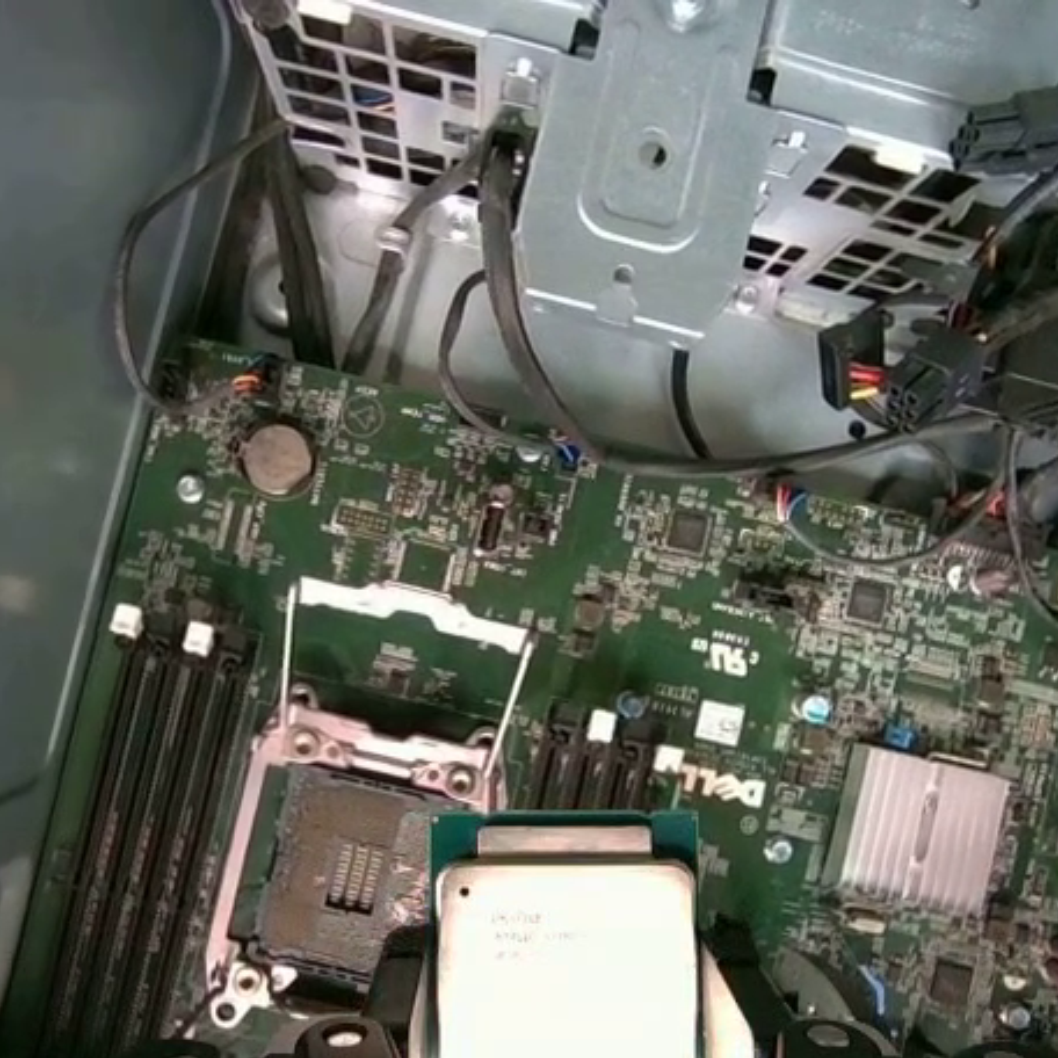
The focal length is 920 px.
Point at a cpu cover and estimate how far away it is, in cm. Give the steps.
Pixel: (409, 604)
Endpoints: (329, 964), (420, 587)
Size in pixels = sqrt((420 - 329)^2 + (964 - 587)^2) = 388 px
Physical size: about 11.3 cm
Distance from the camera = focal length * physical size / size in pixels = 920 * 11.3 / 388 = 26.8 cm
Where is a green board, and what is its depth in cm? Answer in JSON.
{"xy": [683, 604], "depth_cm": 27.5}
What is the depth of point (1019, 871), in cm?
27.7
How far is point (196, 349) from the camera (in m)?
0.271
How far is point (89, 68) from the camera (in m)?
0.195
